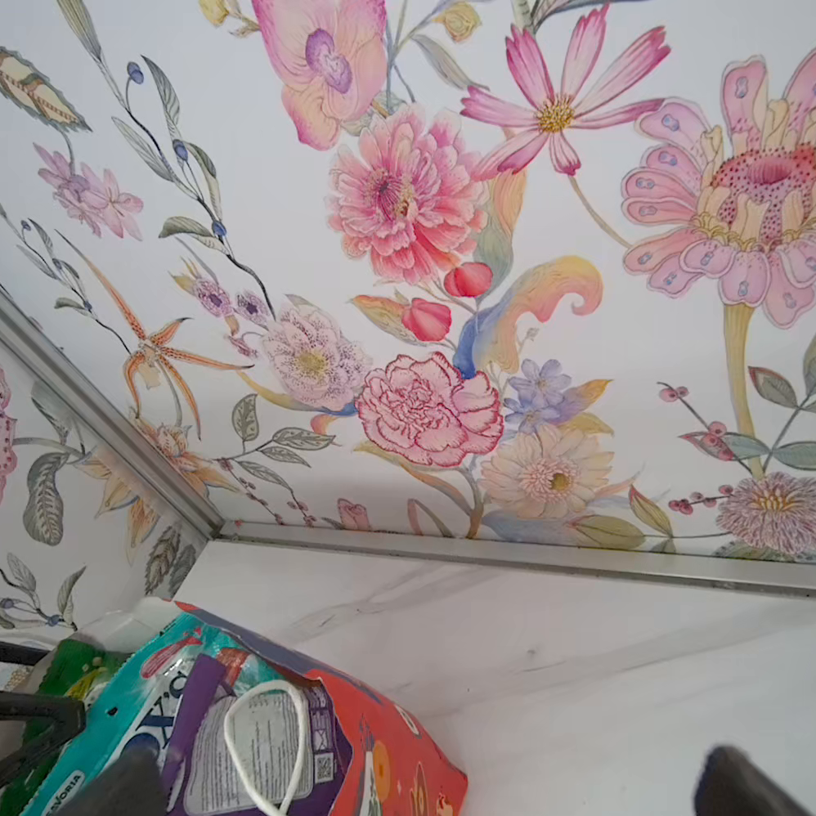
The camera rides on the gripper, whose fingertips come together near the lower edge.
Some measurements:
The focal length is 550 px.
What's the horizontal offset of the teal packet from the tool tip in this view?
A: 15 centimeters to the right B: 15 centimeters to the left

B

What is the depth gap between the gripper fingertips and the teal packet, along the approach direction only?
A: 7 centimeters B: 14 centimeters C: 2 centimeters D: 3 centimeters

B

